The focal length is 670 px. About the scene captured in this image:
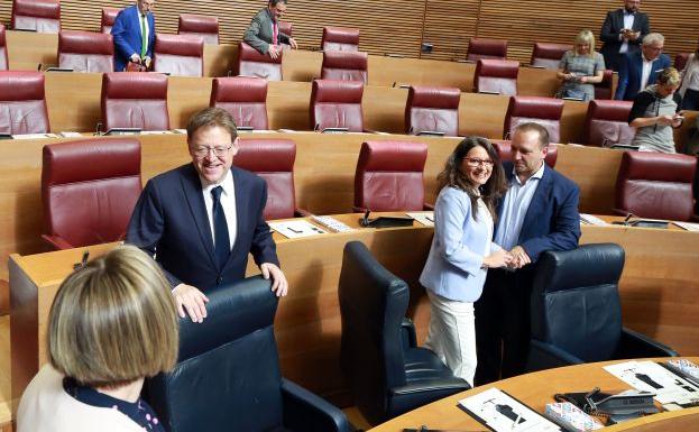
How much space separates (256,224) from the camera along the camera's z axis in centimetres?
203

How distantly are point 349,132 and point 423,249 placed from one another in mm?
1430

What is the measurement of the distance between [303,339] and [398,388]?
0.73m

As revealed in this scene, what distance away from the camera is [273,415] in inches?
71.1

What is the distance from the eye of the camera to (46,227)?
102 inches

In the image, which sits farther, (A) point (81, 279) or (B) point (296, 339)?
(B) point (296, 339)

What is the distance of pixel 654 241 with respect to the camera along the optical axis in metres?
3.10

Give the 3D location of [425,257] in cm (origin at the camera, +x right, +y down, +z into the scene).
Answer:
(33, 18, 287)

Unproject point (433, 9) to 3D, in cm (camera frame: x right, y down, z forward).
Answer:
(99, -243, 789)

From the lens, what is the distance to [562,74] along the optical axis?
17.8ft

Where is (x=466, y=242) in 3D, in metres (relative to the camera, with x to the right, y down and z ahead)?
(0.40, 0.09, 2.28)

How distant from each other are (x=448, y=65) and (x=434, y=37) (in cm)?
185

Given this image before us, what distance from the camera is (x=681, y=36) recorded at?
7.43 meters

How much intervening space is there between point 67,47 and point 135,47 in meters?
0.46

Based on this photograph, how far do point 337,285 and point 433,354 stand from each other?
501 mm

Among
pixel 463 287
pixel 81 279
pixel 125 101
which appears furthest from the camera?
pixel 125 101

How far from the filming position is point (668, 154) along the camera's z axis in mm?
3814

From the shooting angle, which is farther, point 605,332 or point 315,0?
point 315,0

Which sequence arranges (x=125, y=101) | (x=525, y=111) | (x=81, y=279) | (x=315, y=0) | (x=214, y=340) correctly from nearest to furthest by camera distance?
(x=81, y=279)
(x=214, y=340)
(x=125, y=101)
(x=525, y=111)
(x=315, y=0)

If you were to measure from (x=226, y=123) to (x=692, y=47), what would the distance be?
713 cm

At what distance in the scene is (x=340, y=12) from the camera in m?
7.61

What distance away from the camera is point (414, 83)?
246 inches

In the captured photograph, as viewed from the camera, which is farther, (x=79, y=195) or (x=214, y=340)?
(x=79, y=195)
